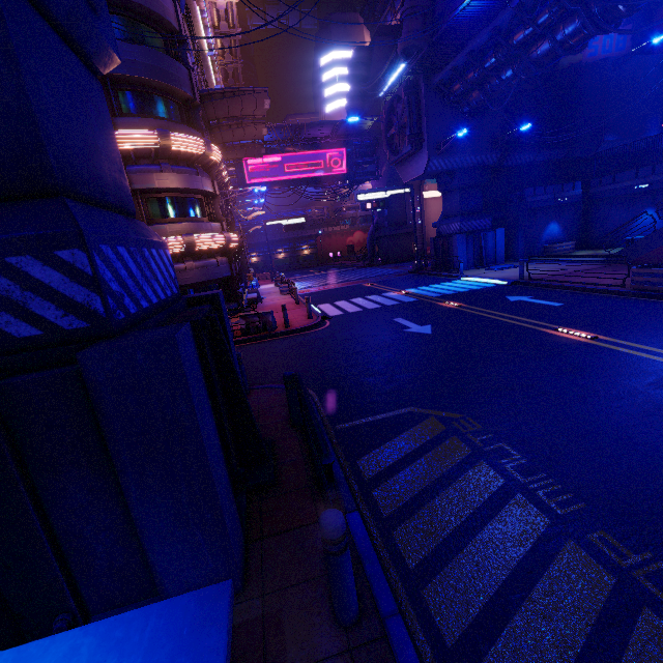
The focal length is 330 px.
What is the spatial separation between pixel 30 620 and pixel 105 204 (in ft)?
14.0

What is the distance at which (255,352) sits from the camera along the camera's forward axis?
1229cm

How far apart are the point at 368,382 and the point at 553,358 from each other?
4561mm

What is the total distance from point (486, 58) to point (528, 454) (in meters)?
21.6

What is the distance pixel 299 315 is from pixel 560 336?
11181mm

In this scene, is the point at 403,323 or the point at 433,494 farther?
the point at 403,323

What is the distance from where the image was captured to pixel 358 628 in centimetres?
288

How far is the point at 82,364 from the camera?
2.57m

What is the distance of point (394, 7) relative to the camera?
57906mm

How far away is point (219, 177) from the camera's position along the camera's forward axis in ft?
70.5

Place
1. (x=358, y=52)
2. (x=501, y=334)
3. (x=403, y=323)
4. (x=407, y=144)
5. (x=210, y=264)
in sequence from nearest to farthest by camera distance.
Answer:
(x=501, y=334) < (x=403, y=323) < (x=210, y=264) < (x=407, y=144) < (x=358, y=52)

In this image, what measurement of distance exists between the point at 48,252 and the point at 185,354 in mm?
1432

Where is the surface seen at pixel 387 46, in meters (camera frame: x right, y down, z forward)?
(6.75, -34.11, 39.62)

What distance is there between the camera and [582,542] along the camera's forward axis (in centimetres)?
355

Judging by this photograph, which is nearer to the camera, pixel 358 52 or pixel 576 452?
pixel 576 452

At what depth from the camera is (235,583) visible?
330 cm

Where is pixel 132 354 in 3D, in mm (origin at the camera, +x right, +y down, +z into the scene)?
(-1584, 185, 2633)

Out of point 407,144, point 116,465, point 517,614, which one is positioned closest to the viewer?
point 116,465

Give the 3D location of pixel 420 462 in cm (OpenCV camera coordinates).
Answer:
(137, 203, 514)

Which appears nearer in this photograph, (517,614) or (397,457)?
(517,614)

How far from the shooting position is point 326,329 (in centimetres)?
1410

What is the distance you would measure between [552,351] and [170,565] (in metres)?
9.18

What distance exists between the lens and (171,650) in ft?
7.39
